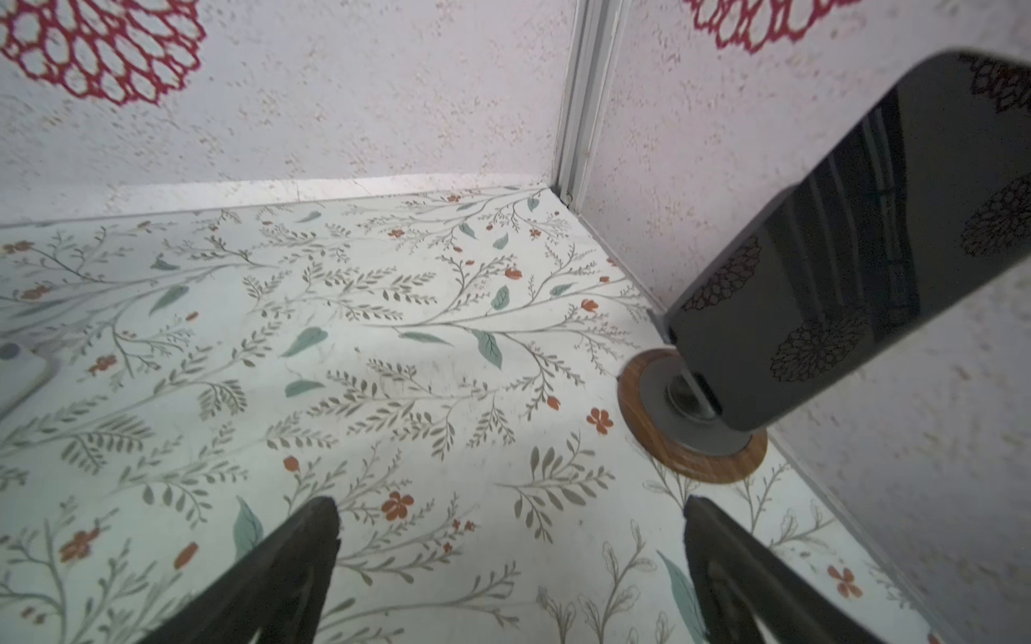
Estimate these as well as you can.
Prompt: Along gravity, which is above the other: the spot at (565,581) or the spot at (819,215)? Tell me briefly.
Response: The one that's higher is the spot at (819,215).

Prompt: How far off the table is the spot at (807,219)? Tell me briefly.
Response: The spot at (807,219) is 13cm above the table.

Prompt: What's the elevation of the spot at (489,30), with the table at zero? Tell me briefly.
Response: Measured up from the table, the spot at (489,30) is at 15cm.

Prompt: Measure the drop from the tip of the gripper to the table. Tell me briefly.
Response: To bring its tips level with the table, the hand must descend 10cm.

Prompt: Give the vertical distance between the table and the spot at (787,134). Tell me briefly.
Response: The spot at (787,134) is 13cm above the table.

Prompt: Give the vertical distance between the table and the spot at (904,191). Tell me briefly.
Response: Measured up from the table, the spot at (904,191) is at 15cm.

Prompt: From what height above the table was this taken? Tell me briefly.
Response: The lens's height over the table is 20cm.

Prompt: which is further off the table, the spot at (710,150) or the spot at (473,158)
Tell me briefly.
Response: Of the spot at (710,150) and the spot at (473,158), the spot at (710,150) is higher.

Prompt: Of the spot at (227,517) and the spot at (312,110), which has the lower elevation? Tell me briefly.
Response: The one that's lower is the spot at (227,517).

